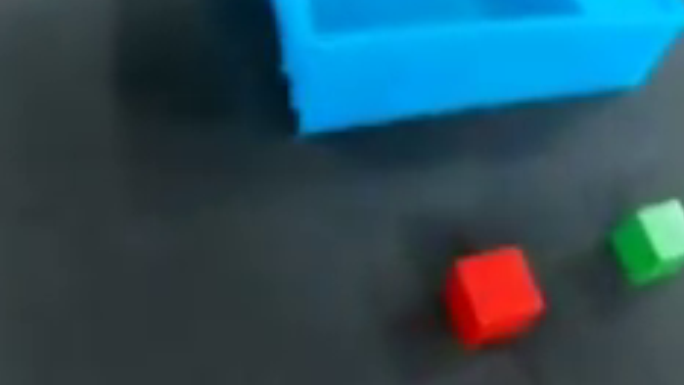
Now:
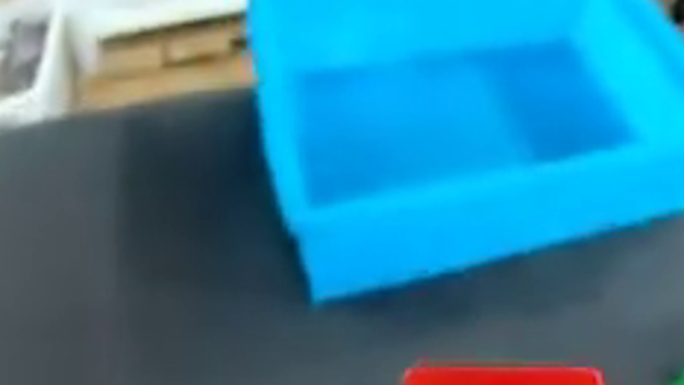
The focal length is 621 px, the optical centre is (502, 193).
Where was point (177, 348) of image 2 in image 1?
[168, 175]
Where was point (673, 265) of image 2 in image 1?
[620, 132]
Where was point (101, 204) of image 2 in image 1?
[93, 49]
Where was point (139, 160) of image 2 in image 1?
[129, 11]
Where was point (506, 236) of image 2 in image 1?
[476, 86]
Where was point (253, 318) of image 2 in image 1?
[241, 149]
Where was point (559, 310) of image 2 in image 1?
[519, 157]
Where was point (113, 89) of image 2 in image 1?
out of view
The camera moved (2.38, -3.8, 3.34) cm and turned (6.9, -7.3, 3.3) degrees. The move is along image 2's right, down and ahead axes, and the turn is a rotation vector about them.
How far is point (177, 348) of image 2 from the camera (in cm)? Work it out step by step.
Same point in image 1: (168, 175)
Lens distortion: too large to triangulate
Depth ≈ 24.8 cm
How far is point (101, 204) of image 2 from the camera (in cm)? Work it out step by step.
Same point in image 1: (93, 49)
Lens distortion: too large to triangulate
Depth ≈ 28.5 cm
